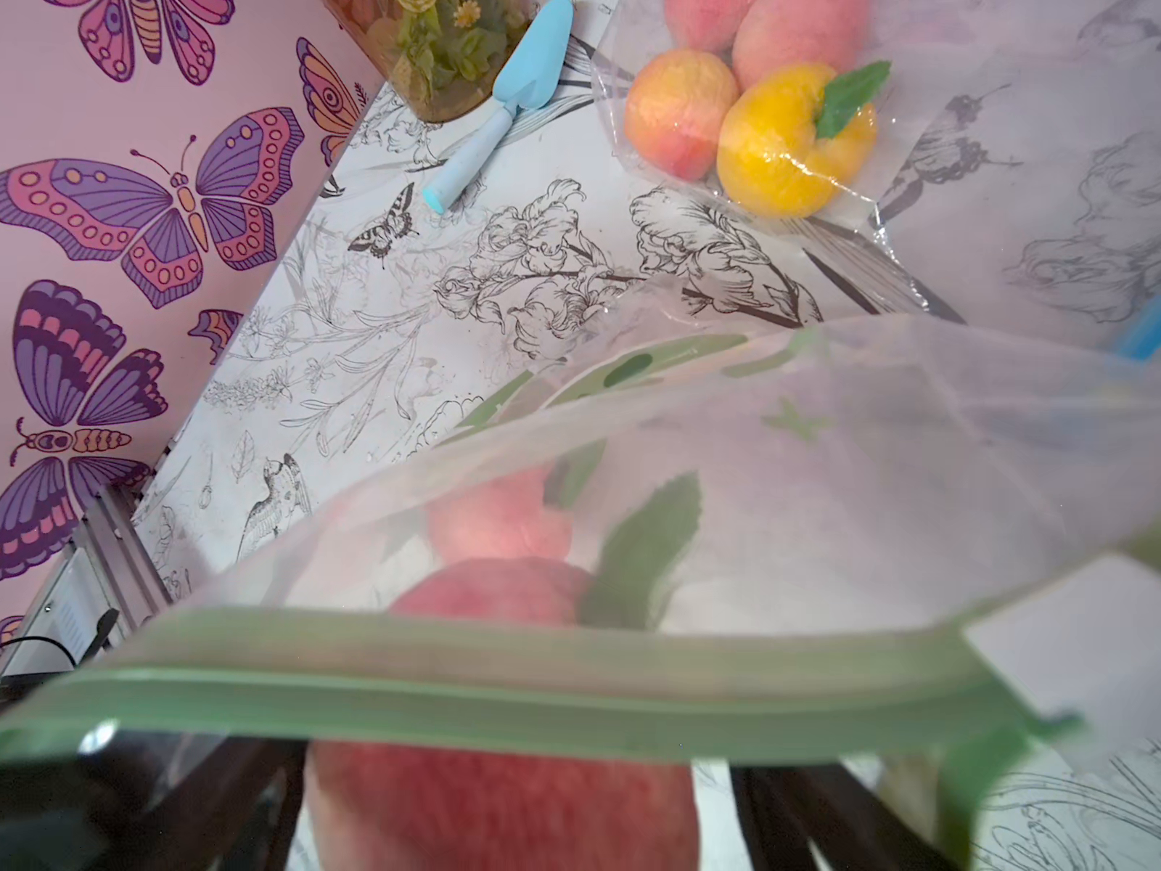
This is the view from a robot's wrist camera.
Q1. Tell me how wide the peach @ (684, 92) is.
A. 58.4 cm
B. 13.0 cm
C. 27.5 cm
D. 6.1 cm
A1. D

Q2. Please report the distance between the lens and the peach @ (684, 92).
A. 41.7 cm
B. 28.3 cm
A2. B

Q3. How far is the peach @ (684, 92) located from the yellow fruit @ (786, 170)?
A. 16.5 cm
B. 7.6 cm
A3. B

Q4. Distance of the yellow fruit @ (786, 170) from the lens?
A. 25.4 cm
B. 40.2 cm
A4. A

